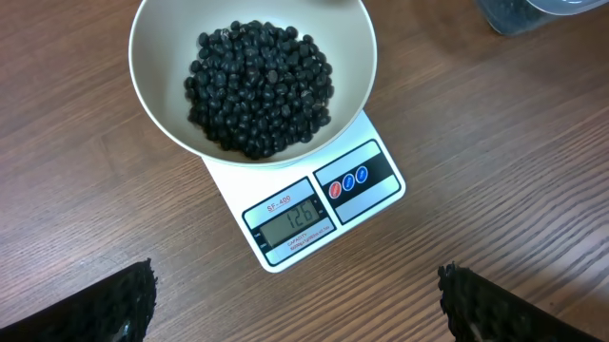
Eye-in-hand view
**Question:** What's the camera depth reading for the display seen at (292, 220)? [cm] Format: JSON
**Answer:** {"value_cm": 27.6}

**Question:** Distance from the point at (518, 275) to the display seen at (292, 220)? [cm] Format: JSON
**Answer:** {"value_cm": 23.2}

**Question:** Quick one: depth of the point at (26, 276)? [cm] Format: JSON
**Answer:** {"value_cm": 27.0}

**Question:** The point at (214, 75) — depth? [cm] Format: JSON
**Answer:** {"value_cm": 25.8}

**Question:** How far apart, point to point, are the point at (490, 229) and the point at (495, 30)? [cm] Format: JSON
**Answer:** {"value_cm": 22.3}

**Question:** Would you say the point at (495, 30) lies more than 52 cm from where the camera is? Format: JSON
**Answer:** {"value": false}

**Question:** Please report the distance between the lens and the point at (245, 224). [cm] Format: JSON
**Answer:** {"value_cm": 27.0}

